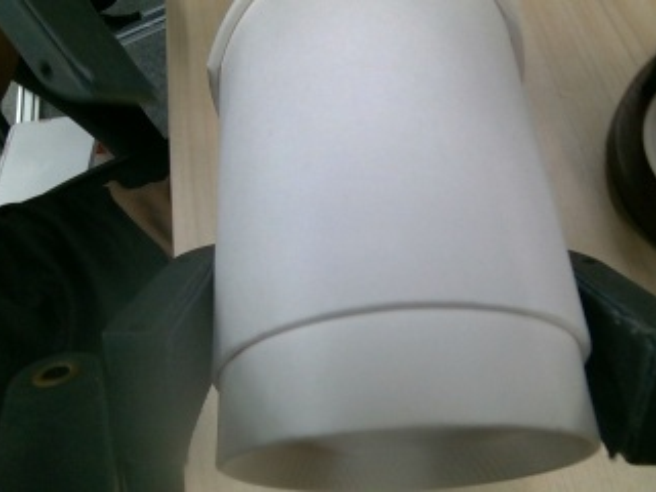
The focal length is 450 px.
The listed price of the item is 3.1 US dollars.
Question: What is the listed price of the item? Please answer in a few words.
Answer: 3.1 US dollars

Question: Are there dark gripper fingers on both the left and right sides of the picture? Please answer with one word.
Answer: Yes

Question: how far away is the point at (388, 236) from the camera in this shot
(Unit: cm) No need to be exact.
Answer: roughly 6 centimetres

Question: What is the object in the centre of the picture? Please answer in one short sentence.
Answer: It is a white, cup-shaped cylindrical container.

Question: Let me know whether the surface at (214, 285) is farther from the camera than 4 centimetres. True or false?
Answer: true

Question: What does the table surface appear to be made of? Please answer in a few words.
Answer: Light-coloured wood

